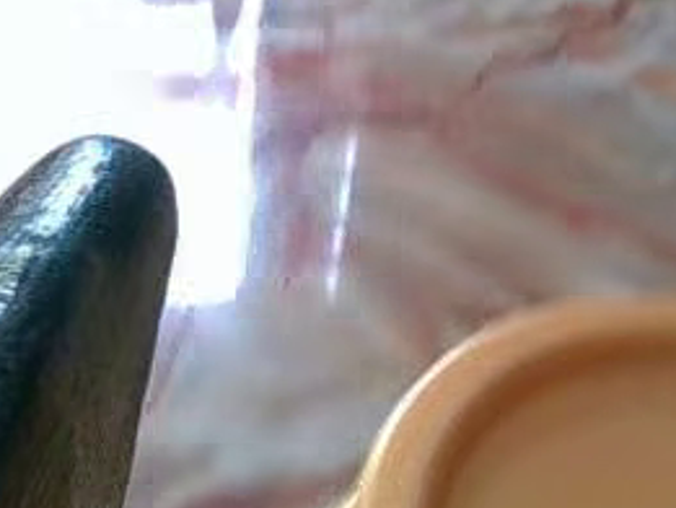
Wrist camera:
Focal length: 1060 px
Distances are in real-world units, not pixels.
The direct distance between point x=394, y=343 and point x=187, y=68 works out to 14.7 cm.
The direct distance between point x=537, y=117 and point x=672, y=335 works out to 19.4 cm.
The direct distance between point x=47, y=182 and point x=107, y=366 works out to 1.9 cm.
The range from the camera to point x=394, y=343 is 25.5 cm.
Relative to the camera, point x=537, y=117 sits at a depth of 36.4 cm.
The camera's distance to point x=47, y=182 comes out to 9.2 cm.
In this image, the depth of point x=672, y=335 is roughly 18.0 cm.
